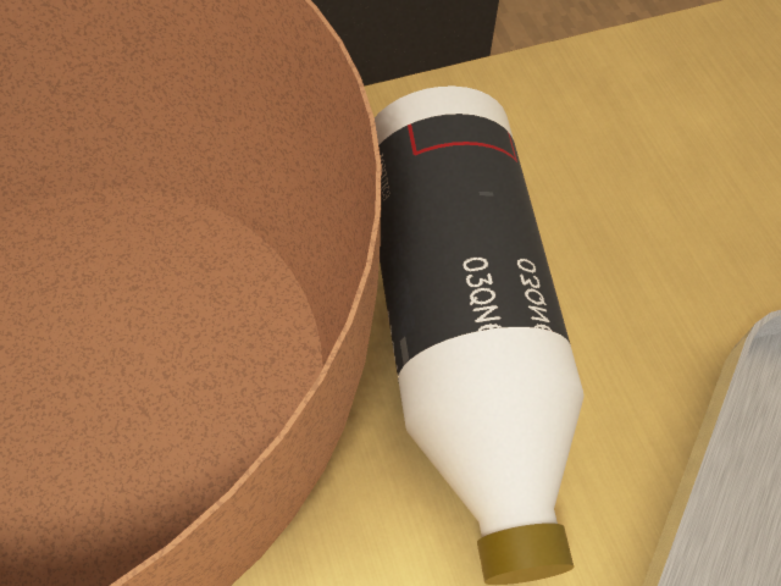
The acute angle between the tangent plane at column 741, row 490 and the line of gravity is 90°.
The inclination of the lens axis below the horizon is 61°.
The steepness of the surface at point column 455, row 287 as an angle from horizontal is 18°.
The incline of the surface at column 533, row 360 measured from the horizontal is 19°.
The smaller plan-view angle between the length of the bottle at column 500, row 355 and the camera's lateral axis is 82°.
